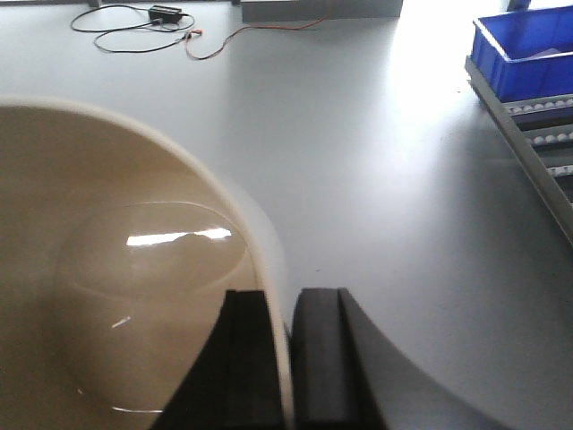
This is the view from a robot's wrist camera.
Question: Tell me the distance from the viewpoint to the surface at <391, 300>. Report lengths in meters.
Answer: About 1.25 m from the camera.

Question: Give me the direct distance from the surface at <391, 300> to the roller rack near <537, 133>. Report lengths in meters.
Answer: approx 0.81 m

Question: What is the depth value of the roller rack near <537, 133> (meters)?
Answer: Its depth is about 1.54 m.

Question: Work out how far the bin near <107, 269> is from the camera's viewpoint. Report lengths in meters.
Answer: The bin near <107, 269> sits about 0.17 m away.

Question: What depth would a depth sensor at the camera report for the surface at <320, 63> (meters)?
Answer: Roughly 2.20 m.

